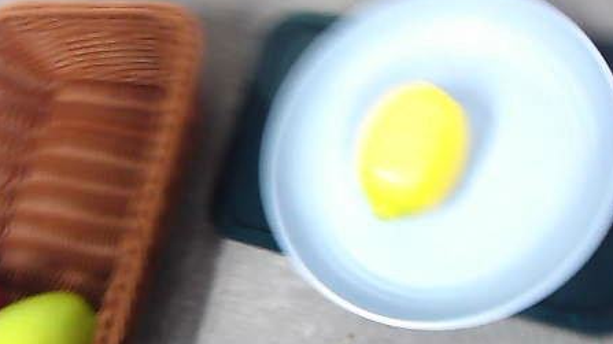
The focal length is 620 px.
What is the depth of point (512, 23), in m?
0.347
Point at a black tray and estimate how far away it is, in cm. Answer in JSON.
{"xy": [605, 296], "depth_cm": 31.6}
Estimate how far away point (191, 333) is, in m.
0.398
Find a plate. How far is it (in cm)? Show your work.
Pixel: (530, 213)
Edges: (294, 263), (595, 50)
Size in pixels = √((595 − 294)² + (263 − 50)²) = 369 px
Actual size ≈ 19.4 cm
Distance = focal length × actual size ÷ size in pixels = 620 × 19.4 ÷ 369 = 32.6 cm
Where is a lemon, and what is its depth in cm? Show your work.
Pixel: (413, 151)
Edges: (414, 82), (414, 213)
Size in pixels = 213 − 82 = 131 px
Actual size ≈ 6.8 cm
Distance = focal length × actual size ÷ size in pixels = 620 × 6.8 ÷ 131 = 32.2 cm
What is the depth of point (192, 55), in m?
0.375
